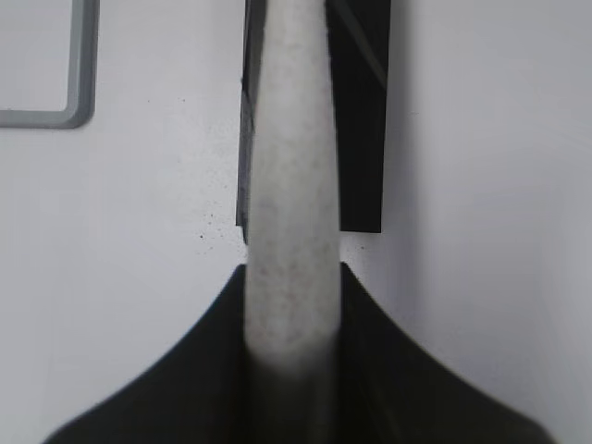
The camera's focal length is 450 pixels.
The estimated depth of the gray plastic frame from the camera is 256 millimetres.
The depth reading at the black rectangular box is 179 millimetres.
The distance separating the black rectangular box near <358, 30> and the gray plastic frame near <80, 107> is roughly 165 millimetres.
